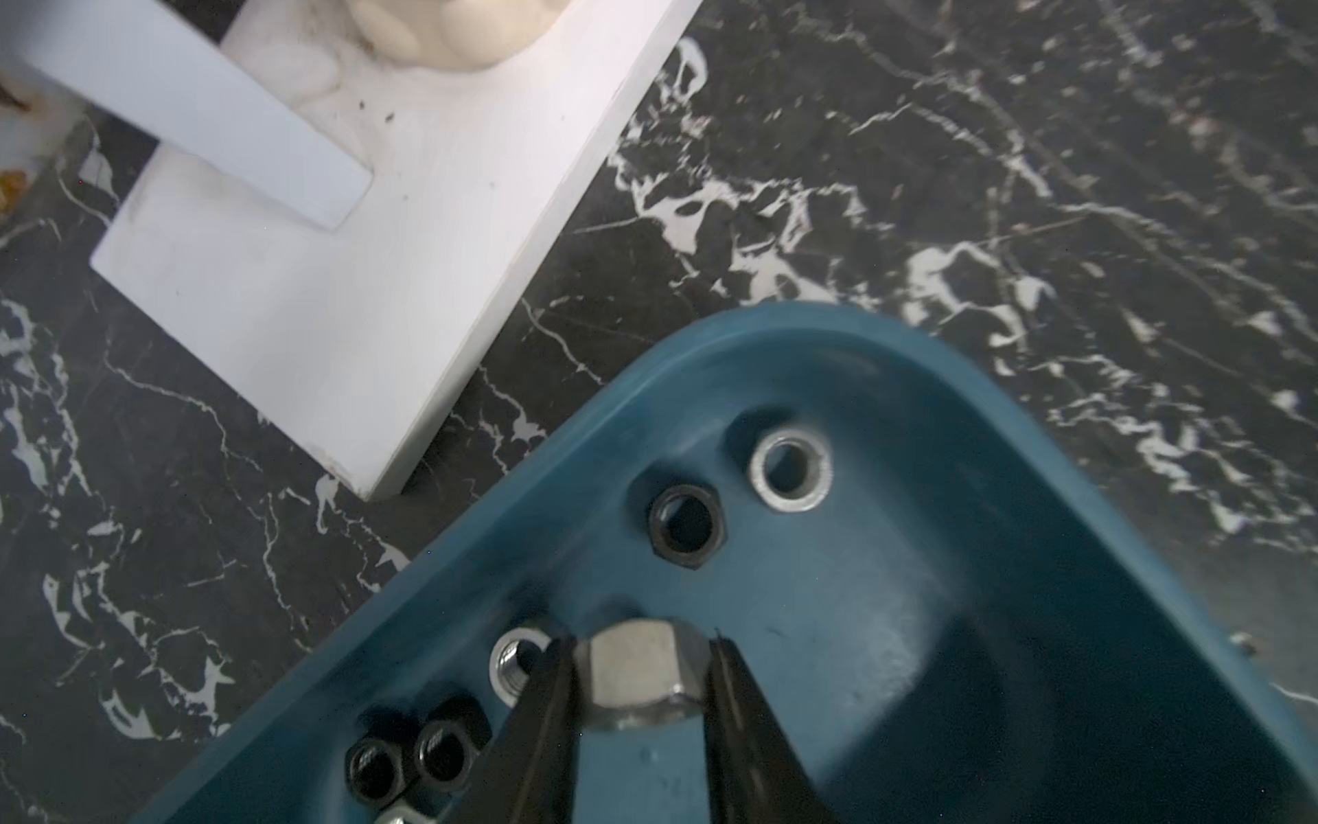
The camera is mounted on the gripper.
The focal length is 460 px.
Input: Determine the length of the silver nut. Measure in cm. No need to be exact.
Output: close to 2 cm
Input: What's the straight distance from the storage box at x=928, y=533 over to the silver nut at x=636, y=678? Measure in cm. No need to be exact.
Output: Estimated: 11 cm.
Input: I'd like to know which is nearer the camera: the storage box or the silver nut.
Output: That would be the silver nut.
